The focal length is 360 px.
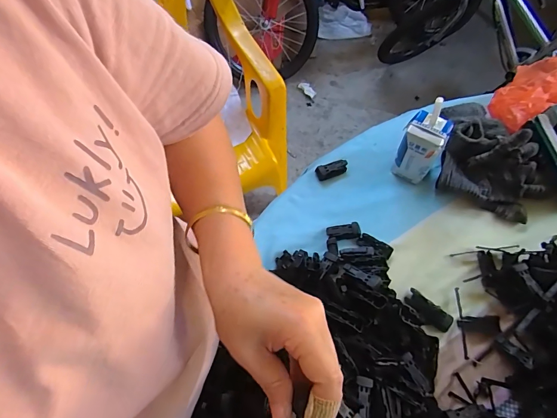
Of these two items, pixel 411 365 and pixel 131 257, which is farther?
pixel 411 365

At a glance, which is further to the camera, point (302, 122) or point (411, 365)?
point (302, 122)

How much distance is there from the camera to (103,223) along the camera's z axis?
0.601 feet

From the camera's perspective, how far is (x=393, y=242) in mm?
495

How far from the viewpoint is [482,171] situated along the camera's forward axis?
510 millimetres

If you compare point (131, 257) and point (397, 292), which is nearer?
point (131, 257)

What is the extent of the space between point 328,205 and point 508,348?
284 mm

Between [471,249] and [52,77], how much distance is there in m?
0.51

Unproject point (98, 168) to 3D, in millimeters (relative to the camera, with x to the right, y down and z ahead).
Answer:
(-89, -20, 178)

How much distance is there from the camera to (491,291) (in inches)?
18.32

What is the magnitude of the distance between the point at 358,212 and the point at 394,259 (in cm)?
8.3

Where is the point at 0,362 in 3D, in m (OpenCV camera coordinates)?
(-0.121, 0.067, 0.156)

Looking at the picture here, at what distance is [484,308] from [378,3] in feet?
5.91

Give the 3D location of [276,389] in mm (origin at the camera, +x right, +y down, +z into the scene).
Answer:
(-2, 116, 231)

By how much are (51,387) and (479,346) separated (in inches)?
18.20

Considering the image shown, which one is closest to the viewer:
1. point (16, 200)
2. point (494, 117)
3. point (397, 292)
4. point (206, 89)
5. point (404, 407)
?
point (16, 200)

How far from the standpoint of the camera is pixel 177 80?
24.5 centimetres

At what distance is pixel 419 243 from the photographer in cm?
49.5

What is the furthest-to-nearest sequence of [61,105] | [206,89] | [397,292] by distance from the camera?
1. [397,292]
2. [206,89]
3. [61,105]

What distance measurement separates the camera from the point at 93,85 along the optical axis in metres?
0.18

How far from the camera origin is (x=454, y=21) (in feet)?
4.89

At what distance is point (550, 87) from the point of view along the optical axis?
56.2 centimetres

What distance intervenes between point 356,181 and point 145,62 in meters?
0.39
